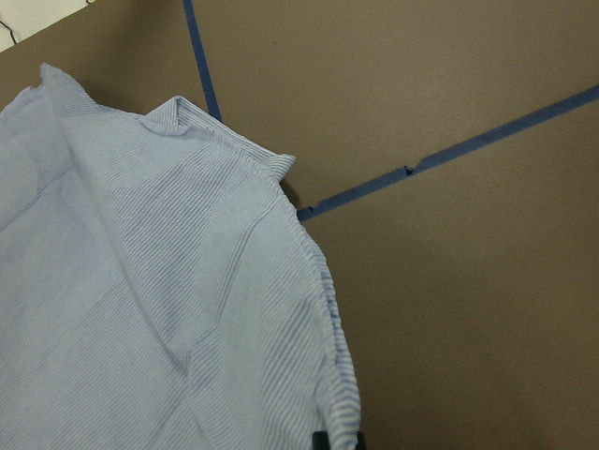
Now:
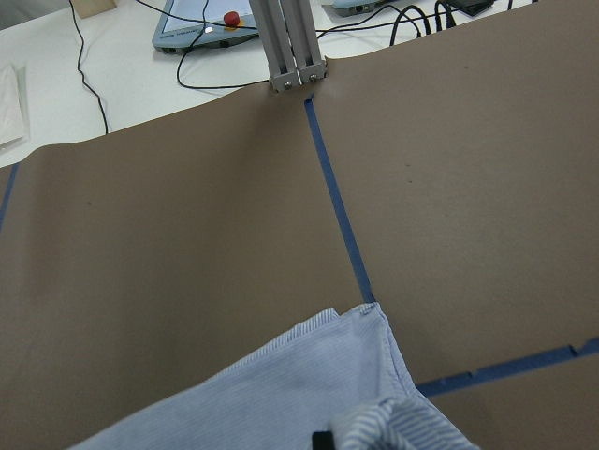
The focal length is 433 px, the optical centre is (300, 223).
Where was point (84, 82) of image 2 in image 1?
[1, 21]
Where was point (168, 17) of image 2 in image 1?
out of view
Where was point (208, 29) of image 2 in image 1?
out of view
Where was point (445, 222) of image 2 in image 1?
[281, 71]
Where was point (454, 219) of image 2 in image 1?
[290, 67]
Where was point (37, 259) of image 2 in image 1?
out of view
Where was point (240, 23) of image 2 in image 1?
out of view
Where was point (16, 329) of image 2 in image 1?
out of view
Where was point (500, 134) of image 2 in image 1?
out of view
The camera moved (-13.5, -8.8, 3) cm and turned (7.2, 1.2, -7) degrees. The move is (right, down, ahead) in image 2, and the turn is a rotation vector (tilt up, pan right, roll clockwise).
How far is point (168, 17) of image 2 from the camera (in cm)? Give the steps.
Match in image 1: out of view, so can't triangulate
Depth by eye ≈ 83.5 cm
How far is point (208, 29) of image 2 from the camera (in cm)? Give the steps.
Match in image 1: out of view, so can't triangulate
Depth by eye ≈ 77.4 cm
